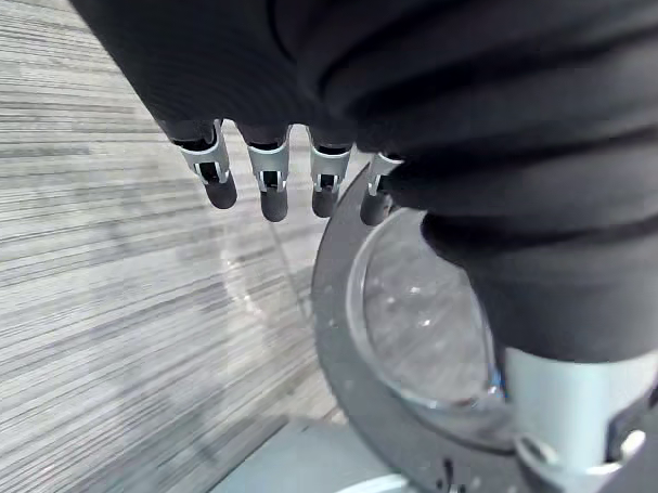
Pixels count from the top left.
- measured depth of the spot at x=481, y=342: 24.7 centimetres.
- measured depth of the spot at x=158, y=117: 8.2 centimetres.
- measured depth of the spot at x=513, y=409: 15.8 centimetres.
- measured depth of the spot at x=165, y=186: 55.7 centimetres.
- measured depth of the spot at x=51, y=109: 46.7 centimetres.
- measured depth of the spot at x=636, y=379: 12.3 centimetres.
